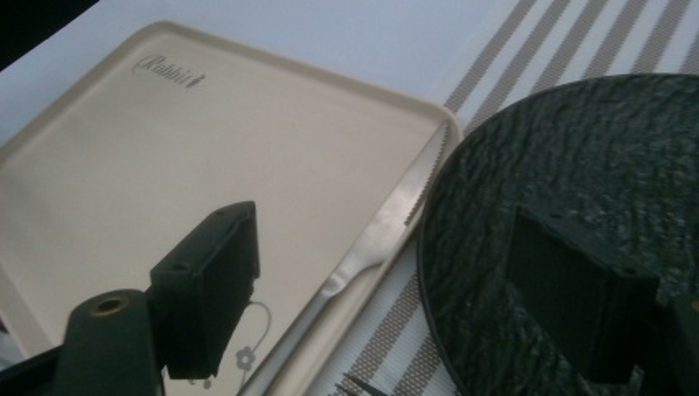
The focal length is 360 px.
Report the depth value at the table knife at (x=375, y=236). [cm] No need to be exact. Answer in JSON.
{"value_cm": 20}
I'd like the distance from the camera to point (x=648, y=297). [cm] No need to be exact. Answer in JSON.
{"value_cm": 6}
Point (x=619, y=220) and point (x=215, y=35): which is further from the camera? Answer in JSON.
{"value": "point (x=215, y=35)"}
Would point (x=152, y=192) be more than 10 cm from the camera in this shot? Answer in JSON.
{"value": true}
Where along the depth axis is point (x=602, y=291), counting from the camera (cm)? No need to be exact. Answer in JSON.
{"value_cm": 7}
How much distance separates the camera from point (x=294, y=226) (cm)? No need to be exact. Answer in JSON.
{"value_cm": 22}
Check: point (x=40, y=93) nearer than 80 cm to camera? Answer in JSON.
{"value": true}
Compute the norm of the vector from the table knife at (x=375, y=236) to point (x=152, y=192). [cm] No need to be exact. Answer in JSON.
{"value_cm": 18}
